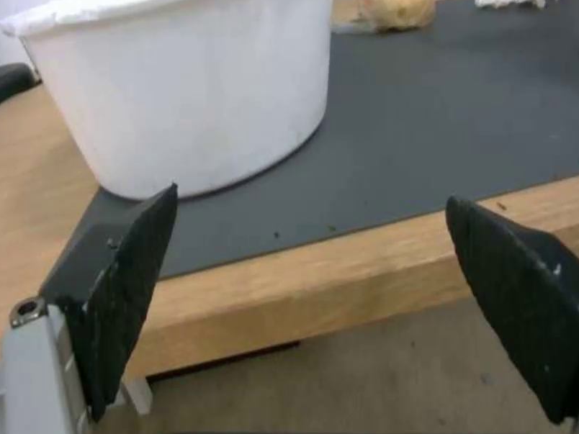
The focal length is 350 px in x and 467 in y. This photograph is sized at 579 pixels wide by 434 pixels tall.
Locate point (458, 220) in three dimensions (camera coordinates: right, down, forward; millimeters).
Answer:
(58, 1, 121)

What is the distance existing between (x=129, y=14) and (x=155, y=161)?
7.1cm

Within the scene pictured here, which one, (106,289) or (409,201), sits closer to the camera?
(106,289)

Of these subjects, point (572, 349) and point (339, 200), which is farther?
point (339, 200)

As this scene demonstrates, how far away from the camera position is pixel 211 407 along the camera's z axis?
1.041 meters

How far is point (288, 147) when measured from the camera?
0.248 meters

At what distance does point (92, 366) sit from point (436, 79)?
0.303 meters

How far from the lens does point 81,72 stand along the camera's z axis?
0.188 m

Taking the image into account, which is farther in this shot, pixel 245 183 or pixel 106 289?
pixel 245 183

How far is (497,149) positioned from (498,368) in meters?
0.959

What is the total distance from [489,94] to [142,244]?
263mm

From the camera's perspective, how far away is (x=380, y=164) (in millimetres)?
222

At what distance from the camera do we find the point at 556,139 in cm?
20.8

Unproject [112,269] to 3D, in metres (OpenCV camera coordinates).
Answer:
(-0.044, 0.010, 0.087)

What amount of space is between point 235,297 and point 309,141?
0.126 m

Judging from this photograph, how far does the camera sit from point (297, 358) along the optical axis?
3.627 feet

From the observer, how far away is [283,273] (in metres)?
0.171

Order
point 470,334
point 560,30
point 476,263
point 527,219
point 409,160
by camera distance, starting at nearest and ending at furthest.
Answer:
point 476,263
point 527,219
point 409,160
point 560,30
point 470,334

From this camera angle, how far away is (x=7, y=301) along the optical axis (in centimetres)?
19.6

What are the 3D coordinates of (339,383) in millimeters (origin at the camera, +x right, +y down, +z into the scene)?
(145, 362, 1026)

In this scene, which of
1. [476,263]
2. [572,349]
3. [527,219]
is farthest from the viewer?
[527,219]

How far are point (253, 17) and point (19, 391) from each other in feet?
0.559

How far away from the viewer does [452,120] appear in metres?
0.246
